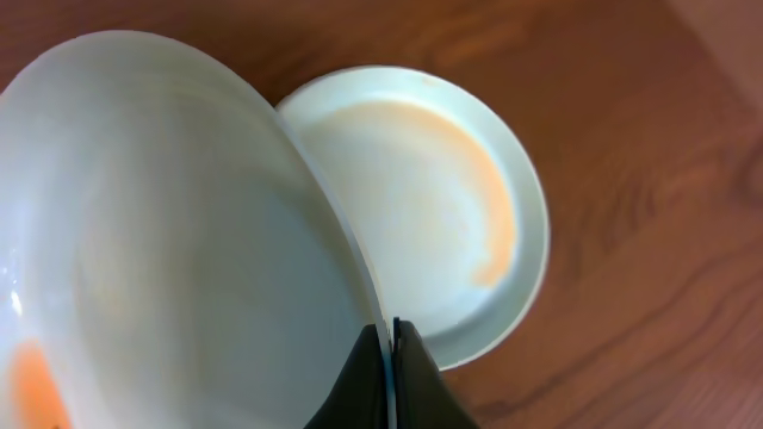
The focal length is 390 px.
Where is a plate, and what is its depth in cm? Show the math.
Location: (417, 153)
Endpoints: (369, 67), (507, 335)
Apparent size = sqrt((507 - 369)^2 + (335 - 67)^2) = 301 px
Physical size: about 18.8 cm
Depth = focal length * physical size / apparent size = 390 * 18.8 / 301 = 24.4 cm
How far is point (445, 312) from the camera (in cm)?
23.3
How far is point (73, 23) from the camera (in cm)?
23.4
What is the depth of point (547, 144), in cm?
29.4
